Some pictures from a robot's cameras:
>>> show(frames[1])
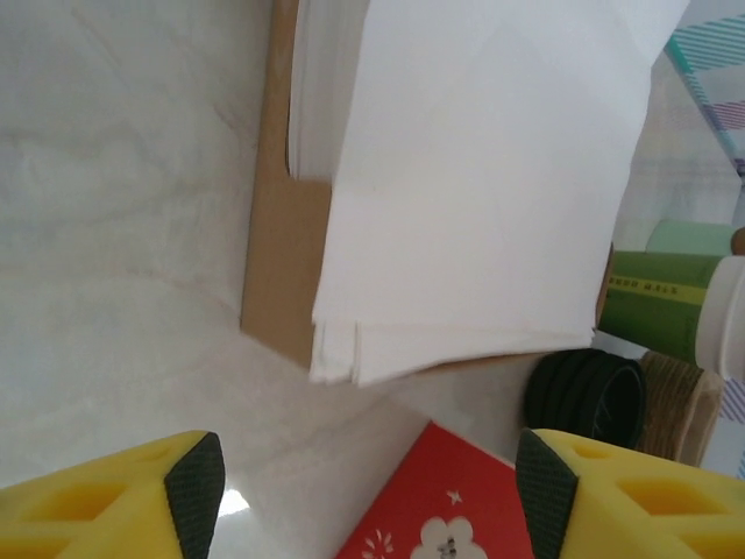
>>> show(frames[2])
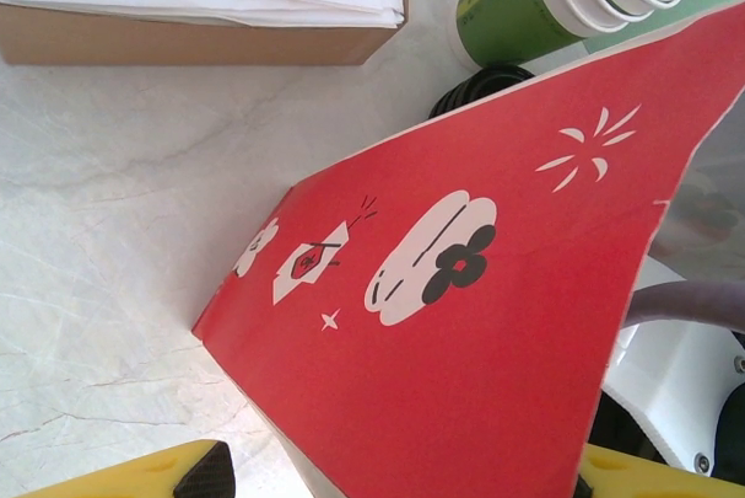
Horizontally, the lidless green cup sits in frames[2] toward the right.
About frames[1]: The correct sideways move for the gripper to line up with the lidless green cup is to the right.
